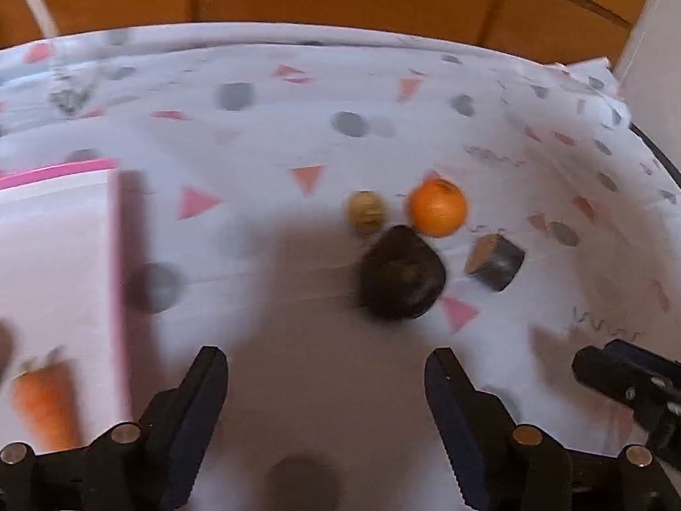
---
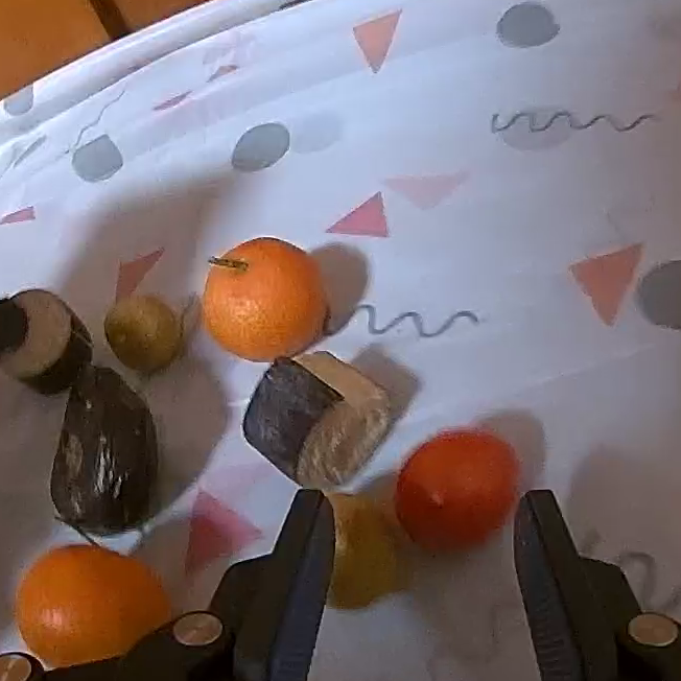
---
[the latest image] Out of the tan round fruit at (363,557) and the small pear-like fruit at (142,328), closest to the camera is the tan round fruit.
